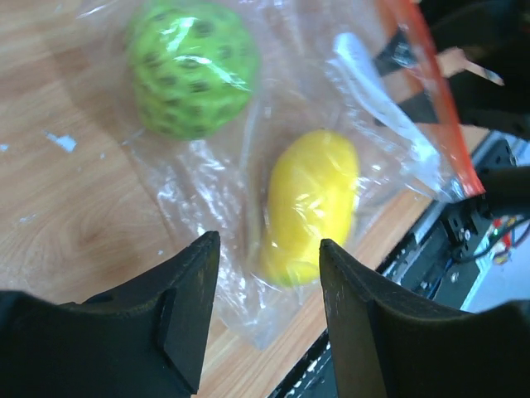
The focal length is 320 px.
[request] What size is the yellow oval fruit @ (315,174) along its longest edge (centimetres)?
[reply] Approx. 11.2 centimetres
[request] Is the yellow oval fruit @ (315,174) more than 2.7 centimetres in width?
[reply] Yes
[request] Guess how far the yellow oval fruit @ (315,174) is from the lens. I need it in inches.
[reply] Approx. 8.6 inches
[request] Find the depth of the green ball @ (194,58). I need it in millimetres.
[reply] Approx. 158 millimetres
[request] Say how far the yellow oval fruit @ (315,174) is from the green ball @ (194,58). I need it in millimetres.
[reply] Approx. 104 millimetres
